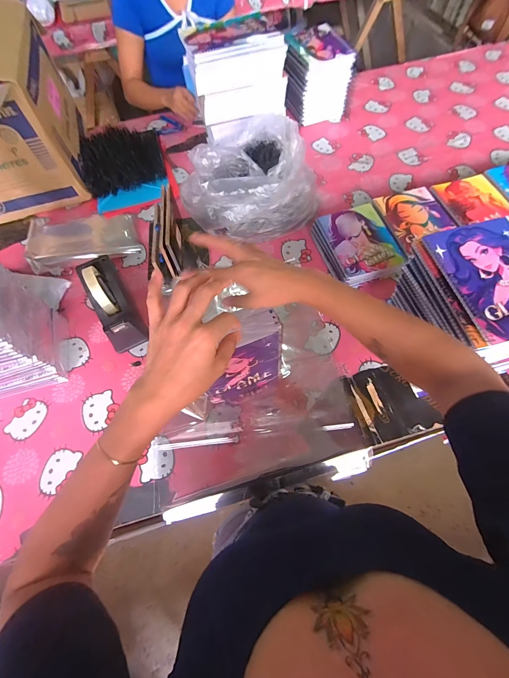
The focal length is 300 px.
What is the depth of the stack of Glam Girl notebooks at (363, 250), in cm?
73.3
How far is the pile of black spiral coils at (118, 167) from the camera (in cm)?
93.3
